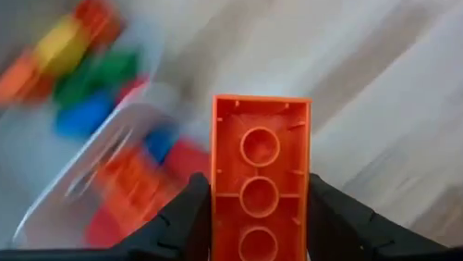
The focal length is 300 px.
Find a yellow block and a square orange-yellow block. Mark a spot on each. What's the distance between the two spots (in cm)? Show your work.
Yellow block: pixel (60, 48), depth ≈ 24.7 cm
Square orange-yellow block: pixel (97, 15), depth ≈ 24.5 cm
Difference in the image plane ≈ 4.2 cm
Depth difference = 24.7 - 24.5 = 0.2 cm
Straight-line distance = √(difference in the image plane² + depth difference²) = √(4.2² + 0.2²) = 4.2 cm
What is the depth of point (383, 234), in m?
0.063
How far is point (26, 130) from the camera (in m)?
0.279
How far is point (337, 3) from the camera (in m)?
0.238
